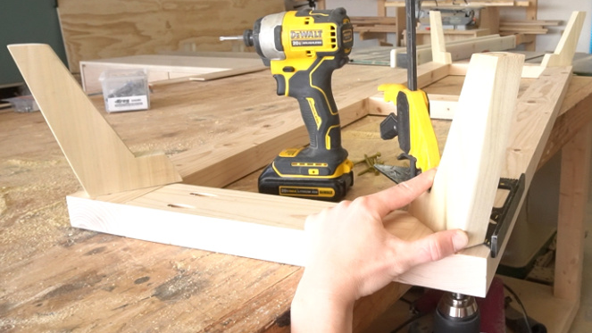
[request] Compute the depth of the wooden leg piece at (87, 129) in camera coordinates. Give it in centimeters.
[reply] 77.8cm
[request] Find the depth of the yellow and black power tool at (311, 87). Give it in centimeters.
[reply] 86.2cm
[request] Distance of point (317, 17) from the lens, in centimeters?
[reply] 83.4cm
[request] Checking: how far is point (206, 228) from my camera right now, in centimeters?
[reply] 72.5cm
[request] Point (440, 273) closer than 90cm to the lens? Write 1 for yes and 0 for no.
[reply] 1
[request] what's the real distance the wooden leg piece at (87, 129) to the yellow and black power tool at (311, 87)
Give it in centimeters.
[reply] 24.0cm
[request] Tell me how far into the scene point (418, 112) sits, measured from the camera. Give it in centimeters.
[reply] 76.1cm
